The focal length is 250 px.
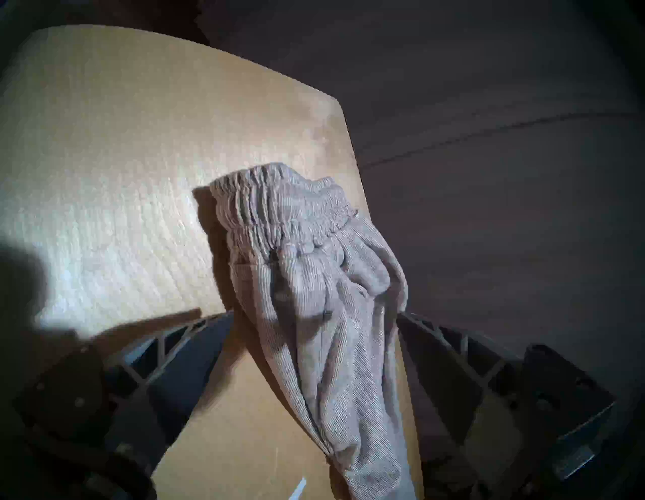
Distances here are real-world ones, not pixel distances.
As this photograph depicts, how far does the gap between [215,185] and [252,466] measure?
183 millimetres

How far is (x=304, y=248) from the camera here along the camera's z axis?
13.3cm

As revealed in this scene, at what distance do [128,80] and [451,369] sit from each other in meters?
0.201

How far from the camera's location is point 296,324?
13.6 centimetres

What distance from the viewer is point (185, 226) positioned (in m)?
0.134

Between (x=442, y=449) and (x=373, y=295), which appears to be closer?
(x=373, y=295)

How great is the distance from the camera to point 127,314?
0.334ft

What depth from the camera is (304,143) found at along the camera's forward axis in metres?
0.265

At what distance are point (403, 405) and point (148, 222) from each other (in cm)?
52.6

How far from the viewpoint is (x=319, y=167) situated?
28.6 centimetres

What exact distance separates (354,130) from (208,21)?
3.073 ft

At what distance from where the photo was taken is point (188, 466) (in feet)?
0.349

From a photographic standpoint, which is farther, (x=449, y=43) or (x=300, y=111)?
(x=449, y=43)

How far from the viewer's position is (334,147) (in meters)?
0.337

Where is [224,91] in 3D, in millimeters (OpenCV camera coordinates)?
(-71, -119, 172)

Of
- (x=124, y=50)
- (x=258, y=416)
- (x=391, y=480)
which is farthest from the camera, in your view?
(x=391, y=480)

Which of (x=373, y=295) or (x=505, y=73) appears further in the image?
(x=505, y=73)

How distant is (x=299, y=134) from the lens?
0.257m

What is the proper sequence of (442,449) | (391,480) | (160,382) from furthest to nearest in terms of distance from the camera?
(442,449) > (391,480) > (160,382)

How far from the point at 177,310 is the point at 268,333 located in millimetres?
52

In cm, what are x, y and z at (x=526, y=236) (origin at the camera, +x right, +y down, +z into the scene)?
(68.9, -4.0, 72.4)

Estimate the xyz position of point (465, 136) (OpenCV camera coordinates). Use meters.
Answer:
(0.468, -0.355, 0.719)

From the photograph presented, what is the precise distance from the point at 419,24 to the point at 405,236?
72.4cm
